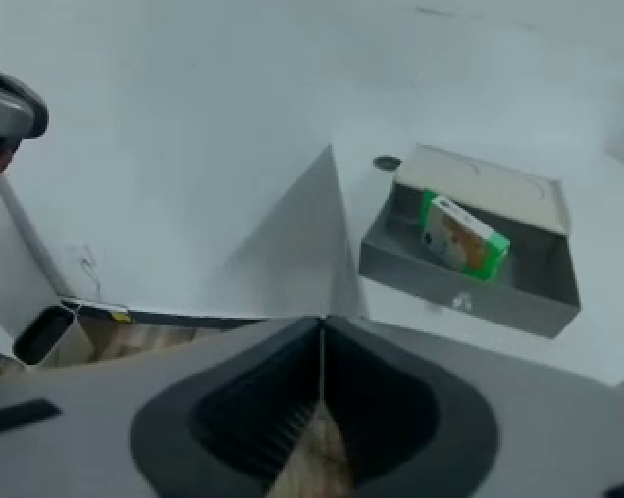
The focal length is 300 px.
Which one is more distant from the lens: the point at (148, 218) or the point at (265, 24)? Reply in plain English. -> The point at (148, 218) sits farther back.
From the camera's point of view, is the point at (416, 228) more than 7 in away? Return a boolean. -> True
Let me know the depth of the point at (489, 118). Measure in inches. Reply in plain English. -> I'd say 22.9 in.
